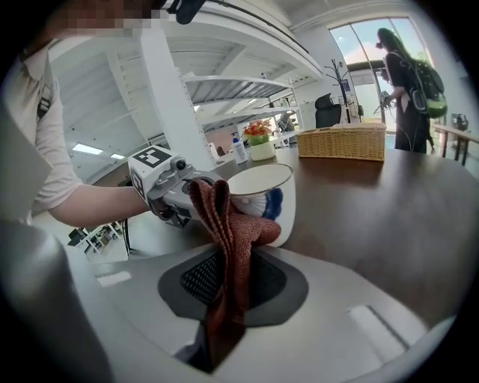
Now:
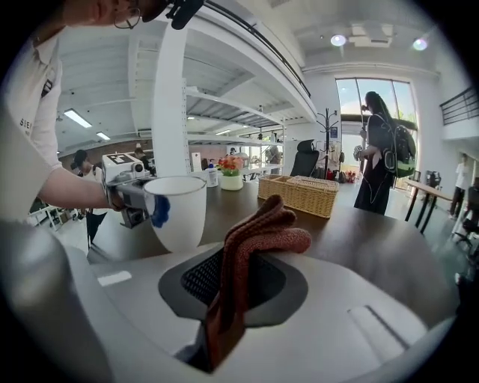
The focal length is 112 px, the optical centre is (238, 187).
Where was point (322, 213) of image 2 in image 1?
[376, 156]
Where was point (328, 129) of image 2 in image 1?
[340, 81]
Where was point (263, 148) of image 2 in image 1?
[276, 117]
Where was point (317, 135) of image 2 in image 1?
[331, 90]
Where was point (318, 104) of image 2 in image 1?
[319, 59]
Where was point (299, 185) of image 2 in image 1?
[347, 130]
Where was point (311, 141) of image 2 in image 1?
[329, 96]
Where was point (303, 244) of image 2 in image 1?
on the gripper
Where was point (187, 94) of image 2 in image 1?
[186, 81]
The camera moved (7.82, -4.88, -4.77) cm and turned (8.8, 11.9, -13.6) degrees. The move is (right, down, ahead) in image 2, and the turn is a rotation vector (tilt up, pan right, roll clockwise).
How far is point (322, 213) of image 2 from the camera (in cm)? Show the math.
Same point in image 1: (376, 156)
Lens distortion: too large to triangulate
Depth by eye ≈ 32.6 cm
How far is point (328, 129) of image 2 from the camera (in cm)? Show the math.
Same point in image 1: (340, 81)
Lens distortion: too large to triangulate
Depth by eye ≈ 152.1 cm
